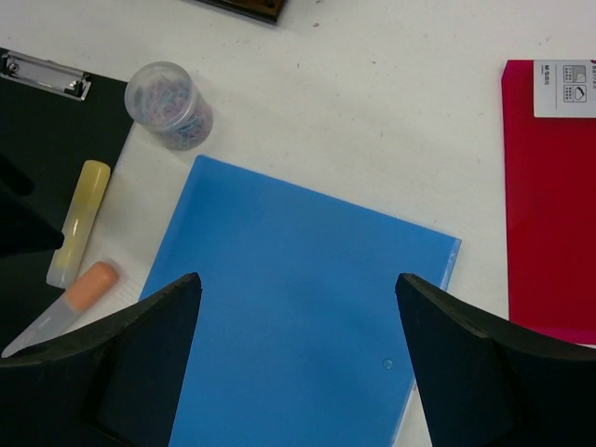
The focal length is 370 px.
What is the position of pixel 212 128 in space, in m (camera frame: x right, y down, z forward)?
(-0.086, -0.094, 0.352)

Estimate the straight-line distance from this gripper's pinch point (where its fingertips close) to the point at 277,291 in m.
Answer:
0.168

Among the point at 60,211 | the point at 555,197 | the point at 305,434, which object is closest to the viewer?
the point at 305,434

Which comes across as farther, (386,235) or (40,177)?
(40,177)

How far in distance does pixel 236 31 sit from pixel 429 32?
0.191 m

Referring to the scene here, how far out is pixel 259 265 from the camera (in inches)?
12.53

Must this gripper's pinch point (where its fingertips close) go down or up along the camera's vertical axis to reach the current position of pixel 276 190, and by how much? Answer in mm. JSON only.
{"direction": "up", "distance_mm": 55}

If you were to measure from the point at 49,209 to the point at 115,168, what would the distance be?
0.074m

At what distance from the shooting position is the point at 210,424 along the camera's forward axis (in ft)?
0.986

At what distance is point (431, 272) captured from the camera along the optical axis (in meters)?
0.300

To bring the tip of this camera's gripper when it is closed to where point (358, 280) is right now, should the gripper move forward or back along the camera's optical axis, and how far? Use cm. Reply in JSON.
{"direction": "forward", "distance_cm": 15.7}

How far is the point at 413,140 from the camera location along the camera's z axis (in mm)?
335

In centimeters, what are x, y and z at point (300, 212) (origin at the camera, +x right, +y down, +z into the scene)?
(-0.2, -1.2, 32.3)

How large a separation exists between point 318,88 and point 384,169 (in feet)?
0.332

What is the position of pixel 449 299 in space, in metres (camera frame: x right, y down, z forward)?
(0.044, 0.022, 0.110)

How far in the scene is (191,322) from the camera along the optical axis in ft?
0.449

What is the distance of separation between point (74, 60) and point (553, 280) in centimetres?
50.4

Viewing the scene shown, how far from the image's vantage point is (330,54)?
14.01 inches

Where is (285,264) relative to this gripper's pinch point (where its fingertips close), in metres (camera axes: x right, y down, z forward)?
(-0.013, 0.009, 0.167)

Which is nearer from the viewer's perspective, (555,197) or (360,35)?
(555,197)

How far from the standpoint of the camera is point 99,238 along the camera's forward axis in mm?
341

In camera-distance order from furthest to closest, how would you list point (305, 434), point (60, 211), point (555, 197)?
point (60, 211) → point (555, 197) → point (305, 434)

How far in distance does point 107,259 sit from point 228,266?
117 millimetres

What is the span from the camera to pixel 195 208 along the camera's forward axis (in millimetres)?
335

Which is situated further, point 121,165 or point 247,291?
point 121,165

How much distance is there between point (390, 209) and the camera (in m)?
0.326

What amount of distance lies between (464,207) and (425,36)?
171 millimetres
